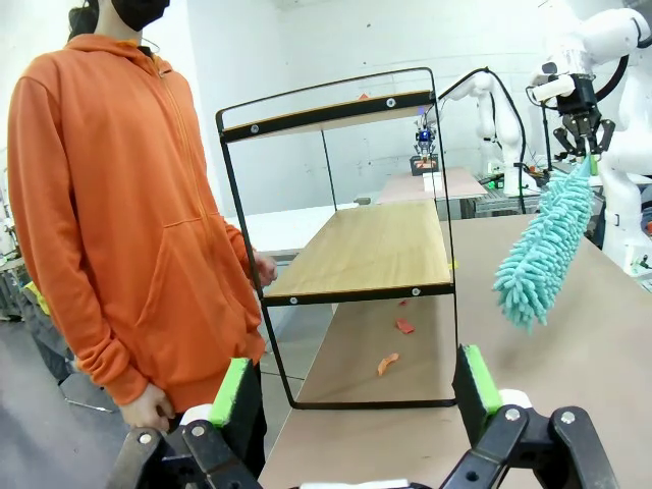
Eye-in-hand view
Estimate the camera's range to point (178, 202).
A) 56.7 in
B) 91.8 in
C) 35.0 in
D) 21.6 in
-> D) 21.6 in
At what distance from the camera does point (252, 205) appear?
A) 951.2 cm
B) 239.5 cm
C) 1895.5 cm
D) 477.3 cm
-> B) 239.5 cm
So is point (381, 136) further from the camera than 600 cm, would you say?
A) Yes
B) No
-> B) No
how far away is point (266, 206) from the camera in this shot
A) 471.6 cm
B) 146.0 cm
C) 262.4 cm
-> C) 262.4 cm
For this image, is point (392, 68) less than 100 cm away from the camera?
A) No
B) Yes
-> A) No
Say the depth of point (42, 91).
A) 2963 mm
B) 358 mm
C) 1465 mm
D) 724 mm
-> B) 358 mm
